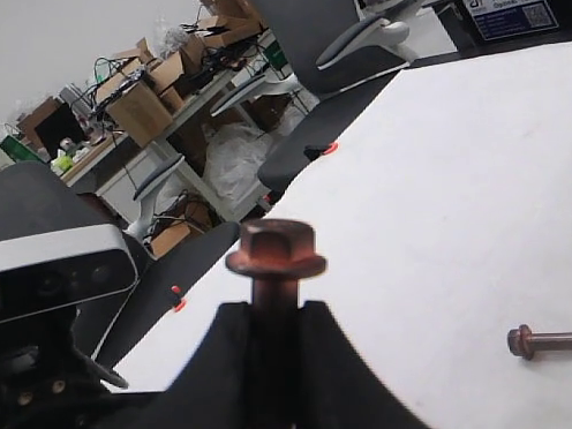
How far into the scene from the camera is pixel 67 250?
0.223 metres

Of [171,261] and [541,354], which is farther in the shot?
[171,261]

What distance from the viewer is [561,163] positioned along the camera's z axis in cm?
44.4

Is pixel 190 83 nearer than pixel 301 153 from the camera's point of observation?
No

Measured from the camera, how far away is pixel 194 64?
254.0 cm

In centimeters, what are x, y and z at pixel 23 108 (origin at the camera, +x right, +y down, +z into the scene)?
(-157.9, -63.5, 336.8)

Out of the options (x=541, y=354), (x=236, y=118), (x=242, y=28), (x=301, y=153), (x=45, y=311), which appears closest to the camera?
(x=45, y=311)

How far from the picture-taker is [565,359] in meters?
0.318

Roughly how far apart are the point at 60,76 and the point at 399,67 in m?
2.441

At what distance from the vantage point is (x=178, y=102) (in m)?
2.467

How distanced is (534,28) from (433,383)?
512 mm

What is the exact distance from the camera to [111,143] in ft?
9.834

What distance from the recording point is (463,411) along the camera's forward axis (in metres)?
0.336

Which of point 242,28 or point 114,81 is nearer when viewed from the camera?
point 242,28

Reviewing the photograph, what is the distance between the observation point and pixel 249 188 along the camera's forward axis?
2.645 m

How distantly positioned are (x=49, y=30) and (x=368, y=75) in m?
2.368

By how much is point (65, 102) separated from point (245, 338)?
3.617 metres

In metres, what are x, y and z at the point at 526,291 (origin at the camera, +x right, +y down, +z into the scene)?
(0.155, 0.049, 0.372)

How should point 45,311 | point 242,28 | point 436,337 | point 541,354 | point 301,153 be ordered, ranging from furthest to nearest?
point 242,28 > point 301,153 > point 436,337 > point 541,354 > point 45,311

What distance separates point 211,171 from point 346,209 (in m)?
2.183

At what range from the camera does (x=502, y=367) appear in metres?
0.341

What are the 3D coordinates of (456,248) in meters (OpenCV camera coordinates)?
(0.133, 0.026, 0.448)

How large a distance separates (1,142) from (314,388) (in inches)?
143.14
